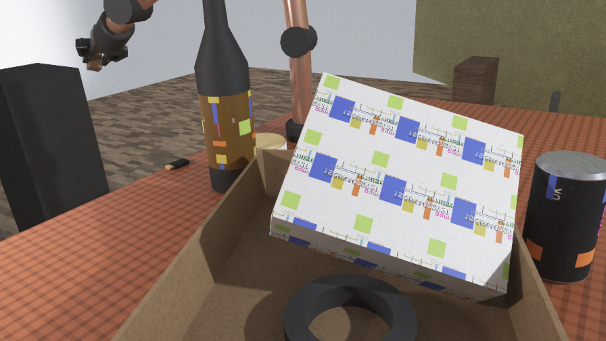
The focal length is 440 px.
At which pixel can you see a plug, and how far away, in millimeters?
[177,164], 760 millimeters

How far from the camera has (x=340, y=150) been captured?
0.405 m

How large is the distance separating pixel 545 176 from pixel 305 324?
263 millimetres

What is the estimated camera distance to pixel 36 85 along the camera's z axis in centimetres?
181.3

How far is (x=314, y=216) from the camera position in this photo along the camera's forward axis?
0.377 meters

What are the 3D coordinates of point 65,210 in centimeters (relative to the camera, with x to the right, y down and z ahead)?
(-109.4, 18.5, 202.1)

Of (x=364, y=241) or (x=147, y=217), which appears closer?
(x=364, y=241)

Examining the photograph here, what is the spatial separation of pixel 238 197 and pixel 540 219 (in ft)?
1.068

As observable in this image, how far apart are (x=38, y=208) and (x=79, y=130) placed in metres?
0.384

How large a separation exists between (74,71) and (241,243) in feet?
5.773

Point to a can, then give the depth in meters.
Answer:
(565, 214), 0.411 meters

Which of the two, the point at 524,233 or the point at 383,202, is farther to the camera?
the point at 524,233

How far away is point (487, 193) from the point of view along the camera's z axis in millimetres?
402

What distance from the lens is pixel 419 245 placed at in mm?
375

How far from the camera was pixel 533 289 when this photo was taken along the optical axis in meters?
0.339

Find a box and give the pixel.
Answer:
(403, 190)

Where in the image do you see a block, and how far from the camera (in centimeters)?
(95, 63), 93.7 centimeters

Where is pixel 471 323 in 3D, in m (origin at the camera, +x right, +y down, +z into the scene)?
(0.152, 0.138, 0.397)

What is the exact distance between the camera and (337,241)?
15.01 inches

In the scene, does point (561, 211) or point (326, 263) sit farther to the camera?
point (326, 263)

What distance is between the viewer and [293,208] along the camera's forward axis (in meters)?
0.378
